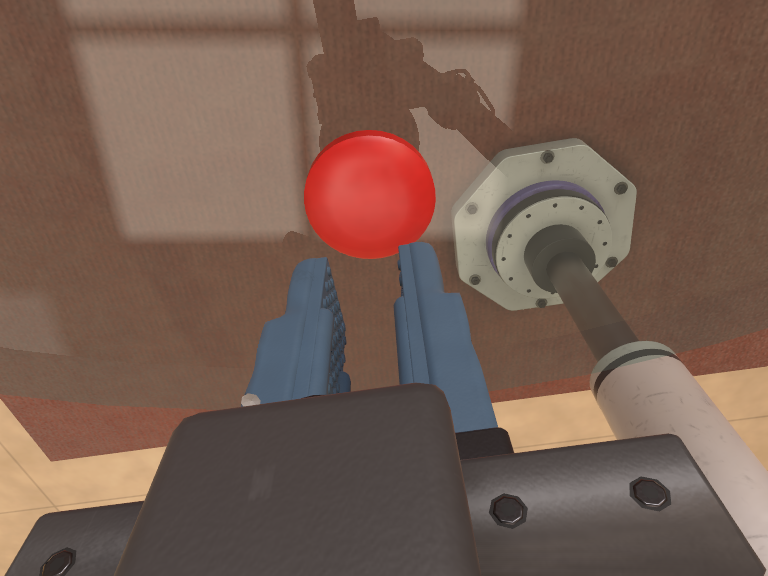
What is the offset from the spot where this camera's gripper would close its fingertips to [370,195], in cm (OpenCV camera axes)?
(-0.1, -3.8, 4.9)

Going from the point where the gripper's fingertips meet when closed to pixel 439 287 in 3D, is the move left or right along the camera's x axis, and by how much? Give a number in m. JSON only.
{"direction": "right", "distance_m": 0.018}

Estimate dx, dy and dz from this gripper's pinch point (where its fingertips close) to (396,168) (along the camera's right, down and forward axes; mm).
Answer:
(9, -48, 45)

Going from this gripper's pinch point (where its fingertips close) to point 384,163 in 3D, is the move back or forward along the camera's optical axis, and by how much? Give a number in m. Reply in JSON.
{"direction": "forward", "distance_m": 0.043}

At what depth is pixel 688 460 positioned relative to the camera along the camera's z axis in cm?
6.6

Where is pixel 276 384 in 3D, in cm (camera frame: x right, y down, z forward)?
(-2.3, 2.0, 10.6)

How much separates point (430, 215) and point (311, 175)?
0.053 m

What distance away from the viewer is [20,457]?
4.606 ft

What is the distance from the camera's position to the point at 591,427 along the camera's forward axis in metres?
1.400

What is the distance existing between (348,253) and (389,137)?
54 millimetres

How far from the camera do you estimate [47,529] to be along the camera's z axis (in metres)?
0.074

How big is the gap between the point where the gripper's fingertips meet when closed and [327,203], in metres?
0.065

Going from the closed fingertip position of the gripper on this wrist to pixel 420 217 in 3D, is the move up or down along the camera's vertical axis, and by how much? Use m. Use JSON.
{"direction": "up", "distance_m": 0.030}

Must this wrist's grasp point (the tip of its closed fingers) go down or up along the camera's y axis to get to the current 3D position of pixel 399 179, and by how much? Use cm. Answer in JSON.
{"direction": "up", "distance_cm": 4.4}

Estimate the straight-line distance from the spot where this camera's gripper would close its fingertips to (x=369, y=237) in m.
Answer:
0.064

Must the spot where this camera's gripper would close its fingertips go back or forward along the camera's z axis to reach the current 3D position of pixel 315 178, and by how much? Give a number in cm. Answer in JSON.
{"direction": "forward", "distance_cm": 4.8}

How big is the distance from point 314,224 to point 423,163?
5.3 centimetres

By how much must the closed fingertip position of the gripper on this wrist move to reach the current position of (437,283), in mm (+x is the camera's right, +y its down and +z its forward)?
(18, -1, -28)

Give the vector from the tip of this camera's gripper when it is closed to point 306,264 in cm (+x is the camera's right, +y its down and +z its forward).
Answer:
(-1.8, -0.7, -1.1)

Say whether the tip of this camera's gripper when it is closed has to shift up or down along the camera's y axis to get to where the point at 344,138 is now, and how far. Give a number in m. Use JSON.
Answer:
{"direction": "up", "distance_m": 0.060}
